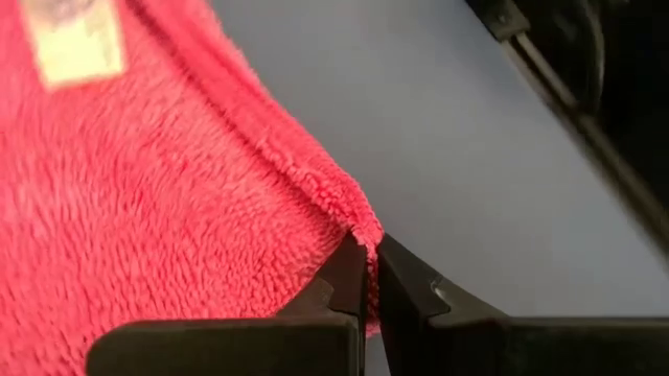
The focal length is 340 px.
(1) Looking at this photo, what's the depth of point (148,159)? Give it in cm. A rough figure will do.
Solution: Approx. 11 centimetres.
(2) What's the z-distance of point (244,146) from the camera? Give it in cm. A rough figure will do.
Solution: Approx. 11 centimetres.
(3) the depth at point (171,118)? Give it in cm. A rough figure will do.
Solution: Approx. 11 centimetres.
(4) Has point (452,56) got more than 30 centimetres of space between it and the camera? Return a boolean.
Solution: False
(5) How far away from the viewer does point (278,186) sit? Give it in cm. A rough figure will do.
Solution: Approx. 11 centimetres.
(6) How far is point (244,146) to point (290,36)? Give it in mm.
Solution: Approx. 47 millimetres.
